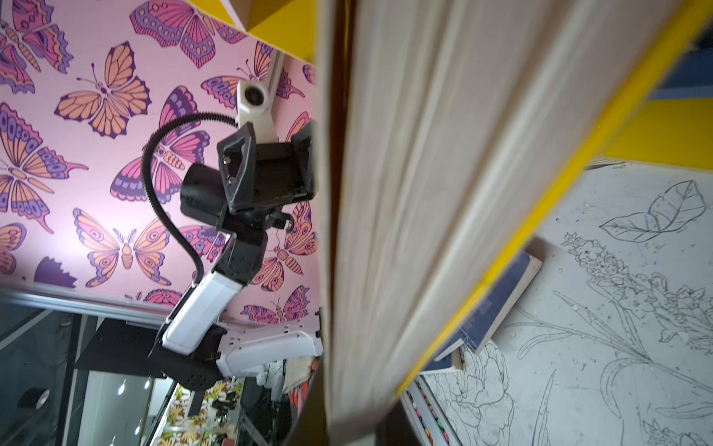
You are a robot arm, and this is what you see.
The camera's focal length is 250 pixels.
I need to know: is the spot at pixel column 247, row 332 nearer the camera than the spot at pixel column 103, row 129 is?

Yes.

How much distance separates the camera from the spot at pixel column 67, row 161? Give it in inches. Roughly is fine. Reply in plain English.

The depth of the spot at pixel column 67, row 161 is 24 inches.

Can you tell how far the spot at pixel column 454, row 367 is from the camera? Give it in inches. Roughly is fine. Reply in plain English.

The spot at pixel column 454, row 367 is at a depth of 14 inches.

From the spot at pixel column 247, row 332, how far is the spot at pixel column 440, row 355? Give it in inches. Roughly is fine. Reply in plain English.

A straight line from the spot at pixel column 247, row 332 to the spot at pixel column 440, row 355 would be 14 inches long.

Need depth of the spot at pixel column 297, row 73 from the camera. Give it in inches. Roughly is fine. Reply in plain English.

The distance from the camera to the spot at pixel column 297, row 73 is 26 inches.

